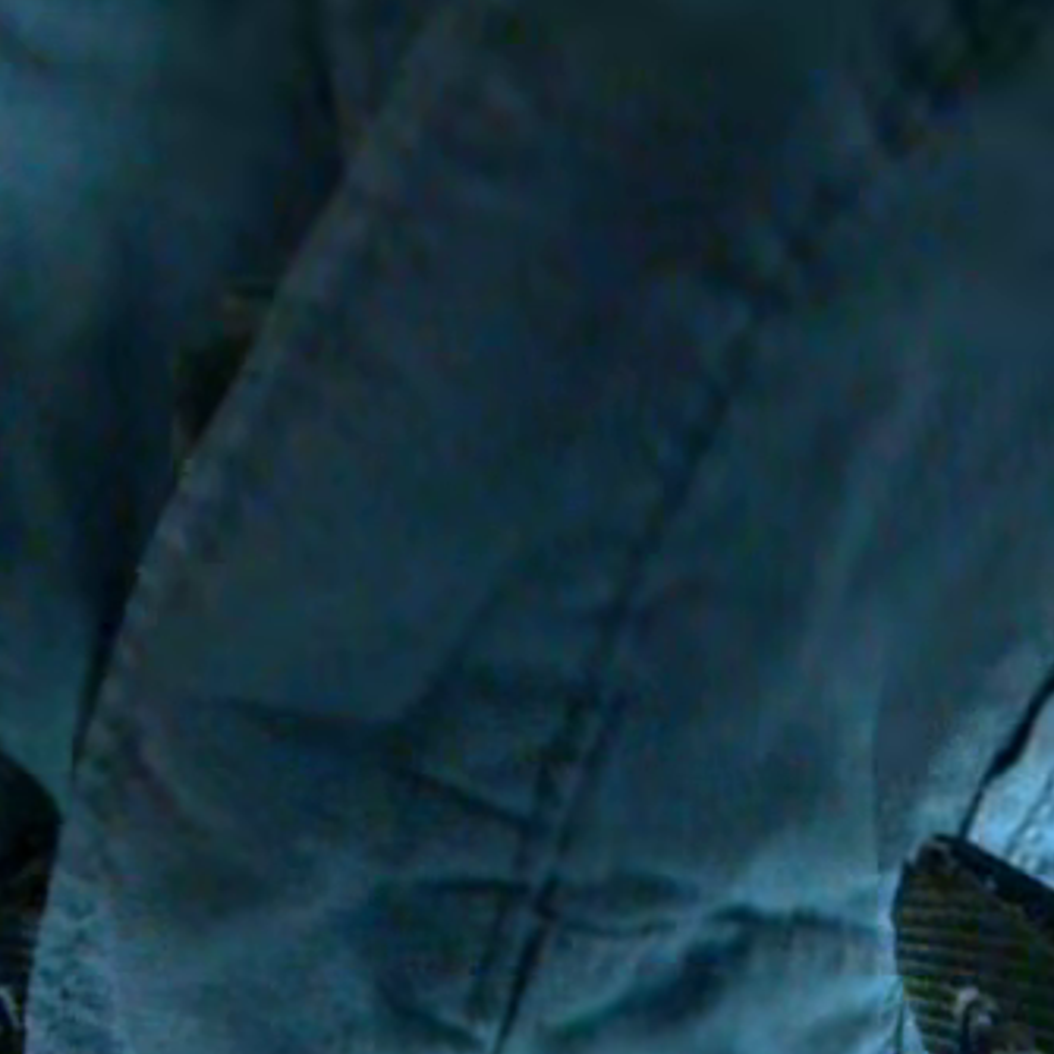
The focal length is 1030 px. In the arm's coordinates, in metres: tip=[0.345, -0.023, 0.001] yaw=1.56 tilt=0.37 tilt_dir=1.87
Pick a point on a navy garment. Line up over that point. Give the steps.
Navy garment: at (822, 489)
Going straight down, the gripper lands at: (438, 834)
Offset right in the image ≈ 0.042 m
Offset up in the image ≈ 0.033 m
Image right, in the arm's axes = (cos(yaw), sin(yaw)) = (cos(1.56), sin(1.56)) = (0.011, 1.000)
Image up, in the arm's axes = (-sin(yaw), cos(yaw)) = (-1.000, 0.011)
Move = offset right × image right + offset up × image up = 0.042 × (0.011, 1.000) + 0.033 × (-1.000, 0.011) = (-0.033, 0.042) m
Target = tip + move = (0.345, -0.023) + (-0.033, 0.042) = (0.312, 0.019) m
Distance to move = √((-0.033)² + 0.042²) = 0.053 m
Already lined up (within 0.02 m)? 0.053 ≥ 0.02, so no
